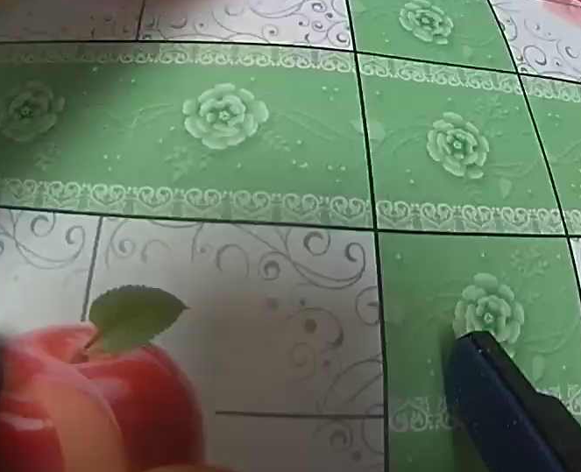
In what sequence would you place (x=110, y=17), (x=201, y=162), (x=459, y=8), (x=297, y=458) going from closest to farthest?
(x=297, y=458)
(x=201, y=162)
(x=110, y=17)
(x=459, y=8)

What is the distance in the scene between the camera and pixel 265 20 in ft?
0.526

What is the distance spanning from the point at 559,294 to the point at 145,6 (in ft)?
0.495

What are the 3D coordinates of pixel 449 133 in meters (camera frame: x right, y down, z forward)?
(0.046, -0.028, 0.148)

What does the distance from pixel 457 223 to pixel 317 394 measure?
57mm

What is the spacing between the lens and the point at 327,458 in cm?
10.6

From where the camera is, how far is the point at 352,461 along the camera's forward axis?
0.348 feet

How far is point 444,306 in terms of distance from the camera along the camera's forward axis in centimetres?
12.4

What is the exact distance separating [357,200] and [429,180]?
0.071 feet

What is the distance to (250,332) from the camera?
11.6 cm

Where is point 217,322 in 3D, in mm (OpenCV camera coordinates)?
(-16, 19, 116)

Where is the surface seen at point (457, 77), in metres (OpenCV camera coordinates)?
(0.054, -0.048, 0.159)

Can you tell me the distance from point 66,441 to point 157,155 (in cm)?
7.4

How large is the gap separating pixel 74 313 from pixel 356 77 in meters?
0.102

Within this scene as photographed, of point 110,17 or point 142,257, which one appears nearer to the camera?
point 142,257

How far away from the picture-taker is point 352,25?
0.163 metres

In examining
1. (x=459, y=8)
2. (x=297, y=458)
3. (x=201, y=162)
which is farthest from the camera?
(x=459, y=8)

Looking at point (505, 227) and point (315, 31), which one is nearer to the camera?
point (505, 227)

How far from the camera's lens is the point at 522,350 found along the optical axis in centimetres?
12.1

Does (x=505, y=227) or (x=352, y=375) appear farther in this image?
(x=505, y=227)

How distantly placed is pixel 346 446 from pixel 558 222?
8.4 cm

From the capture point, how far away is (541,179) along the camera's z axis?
145mm

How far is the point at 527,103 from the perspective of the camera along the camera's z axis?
0.519 ft
